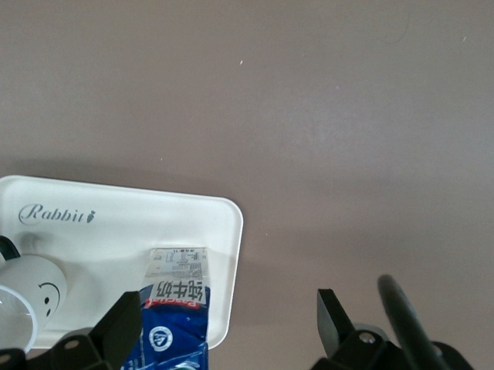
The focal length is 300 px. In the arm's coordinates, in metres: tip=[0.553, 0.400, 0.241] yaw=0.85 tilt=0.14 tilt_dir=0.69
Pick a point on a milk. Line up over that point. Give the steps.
Milk: at (176, 309)
Going straight down, the gripper lands at: (214, 206)
Gap right in the picture: about -0.038 m
Gap up in the picture: about -0.056 m
Picture right, in the arm's axes = (cos(yaw), sin(yaw)) = (cos(0.85), sin(0.85)) = (0.660, 0.751)
Picture up, in the arm's axes = (-sin(yaw), cos(yaw)) = (-0.751, 0.660)
Move = gap right * picture right + gap up * picture up = -0.038 * (0.660, 0.751) + (-0.056) * (-0.751, 0.660) = (0.017, -0.065) m
Target = tip + move = (0.553, 0.400) + (0.017, -0.065) = (0.570, 0.335) m
Distance to move = sqrt(0.017^2 + (-0.065)^2) = 0.067 m
Lined up to begin with (within 0.02 m)? 0.067 >= 0.02, so no
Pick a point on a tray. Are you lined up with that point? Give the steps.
Tray: at (155, 216)
Going straight down, the gripper lands at: (214, 206)
Gap right in the picture: about -0.077 m
Gap up in the picture: about -0.011 m
Picture right, in the arm's axes = (cos(yaw), sin(yaw)) = (cos(0.85), sin(0.85)) = (0.660, 0.751)
Picture up, in the arm's axes = (-sin(yaw), cos(yaw)) = (-0.751, 0.660)
Move = gap right * picture right + gap up * picture up = -0.077 * (0.660, 0.751) + (-0.011) * (-0.751, 0.660) = (-0.043, -0.065) m
Target = tip + move = (0.553, 0.400) + (-0.043, -0.065) = (0.510, 0.335) m
Distance to move = sqrt((-0.043)^2 + (-0.065)^2) = 0.078 m
Lined up (within 0.02 m)? 0.078 >= 0.02, so no
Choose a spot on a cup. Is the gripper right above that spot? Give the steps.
Cup: at (27, 296)
Going straight down, the gripper lands at: (214, 206)
Gap right in the picture: about -0.193 m
Gap up in the picture: about -0.070 m
Picture right, in the arm's axes = (cos(yaw), sin(yaw)) = (cos(0.85), sin(0.85)) = (0.660, 0.751)
Picture up, in the arm's axes = (-sin(yaw), cos(yaw)) = (-0.751, 0.660)
Move = gap right * picture right + gap up * picture up = -0.193 * (0.660, 0.751) + (-0.070) * (-0.751, 0.660) = (-0.075, -0.191) m
Target = tip + move = (0.553, 0.400) + (-0.075, -0.191) = (0.478, 0.209) m
Distance to move = sqrt((-0.075)^2 + (-0.191)^2) = 0.205 m
Lined up (within 0.02 m)? 0.205 >= 0.02, so no
